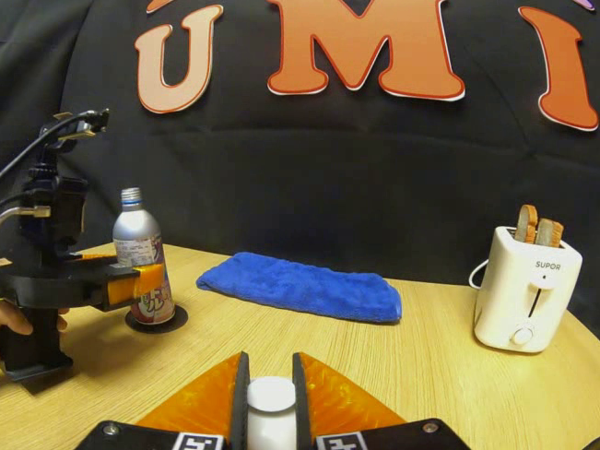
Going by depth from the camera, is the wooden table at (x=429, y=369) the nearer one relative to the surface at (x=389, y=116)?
yes
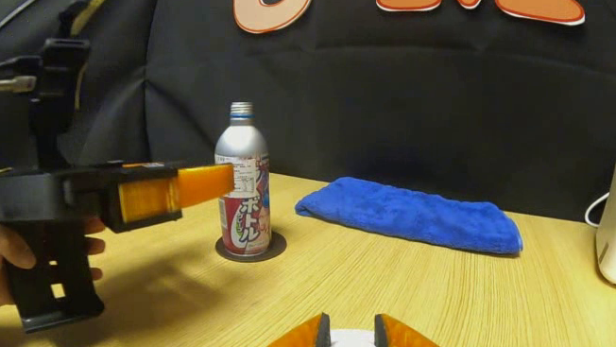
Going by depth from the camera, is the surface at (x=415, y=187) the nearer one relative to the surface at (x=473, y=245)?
no
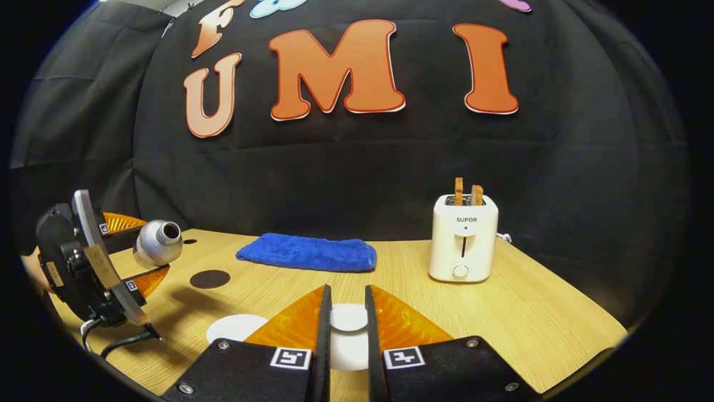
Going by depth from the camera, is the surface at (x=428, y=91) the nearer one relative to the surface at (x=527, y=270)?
no
